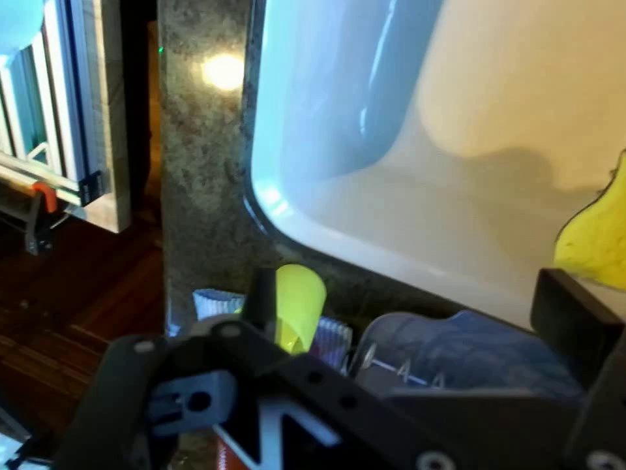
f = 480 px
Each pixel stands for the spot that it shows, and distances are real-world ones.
1. What's the spatial distance between point (x=625, y=279) and point (x=68, y=66)? No need to be exact. Spell it out.
Fifty-nine centimetres.
2. closer one? point (x=68, y=66) / point (x=290, y=90)
Point (x=290, y=90).
3. How far back from the lens is point (x=542, y=422)? No need to be exact. Spell it out.
Nine centimetres.
4. Point (x=473, y=385): more than 20 centimetres from the lens or not?
Yes.
5. What distance separates point (x=259, y=171) from the camera? No need to be exact. Spell it out.
Forty-six centimetres.
6. Depth-wise, point (x=625, y=279) or point (x=493, y=260): which comes first?
Point (x=625, y=279).
7. how far between point (x=473, y=385) and point (x=493, y=260)
No need to be exact. Spell it out.
Thirteen centimetres.
